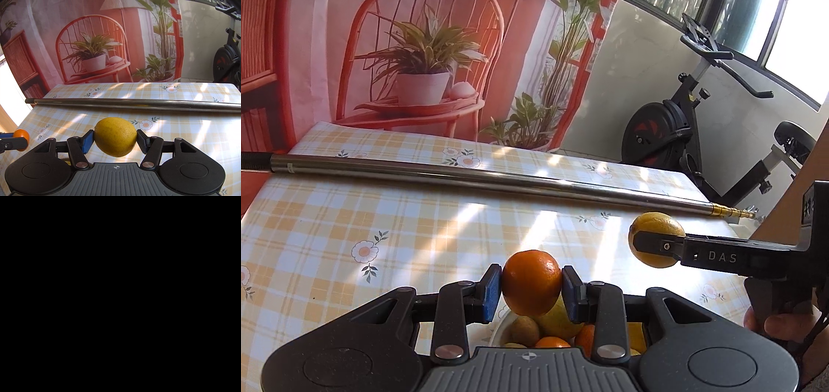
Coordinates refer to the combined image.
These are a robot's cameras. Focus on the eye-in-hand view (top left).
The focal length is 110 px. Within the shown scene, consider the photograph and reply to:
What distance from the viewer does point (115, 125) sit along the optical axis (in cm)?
12.3

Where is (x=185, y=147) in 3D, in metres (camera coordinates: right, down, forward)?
(0.057, 0.034, 0.073)

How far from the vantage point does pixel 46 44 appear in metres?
0.464

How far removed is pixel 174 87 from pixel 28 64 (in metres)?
0.746

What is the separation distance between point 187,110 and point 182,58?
77.5cm

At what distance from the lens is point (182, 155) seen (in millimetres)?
61

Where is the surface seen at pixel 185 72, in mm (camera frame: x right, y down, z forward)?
(862, -404, 1158)

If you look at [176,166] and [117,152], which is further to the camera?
[117,152]

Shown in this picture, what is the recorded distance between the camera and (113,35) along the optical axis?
1.813ft

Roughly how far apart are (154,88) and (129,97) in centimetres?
9.3

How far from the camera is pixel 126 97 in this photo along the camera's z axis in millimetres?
356

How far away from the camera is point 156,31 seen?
59.6cm

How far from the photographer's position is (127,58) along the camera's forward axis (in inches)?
26.58

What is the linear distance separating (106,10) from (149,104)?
0.558 m

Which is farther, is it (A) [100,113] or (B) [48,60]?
(B) [48,60]

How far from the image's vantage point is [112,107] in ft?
1.032

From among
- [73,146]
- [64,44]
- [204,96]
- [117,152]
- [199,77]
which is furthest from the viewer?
[199,77]
